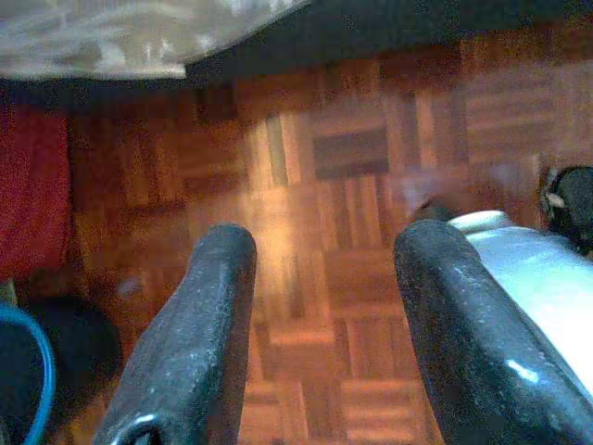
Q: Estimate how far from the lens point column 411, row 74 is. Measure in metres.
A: Point column 411, row 74 sits about 0.602 m away.
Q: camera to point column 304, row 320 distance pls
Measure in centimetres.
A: The camera is 72.1 cm from point column 304, row 320.
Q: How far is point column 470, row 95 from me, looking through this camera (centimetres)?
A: Around 58.7 cm.
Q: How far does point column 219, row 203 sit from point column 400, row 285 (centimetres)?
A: Roughly 64.3 cm in a straight line.
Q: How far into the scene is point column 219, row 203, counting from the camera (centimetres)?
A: 71.8 cm from the camera.
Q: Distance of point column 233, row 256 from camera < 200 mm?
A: Yes.
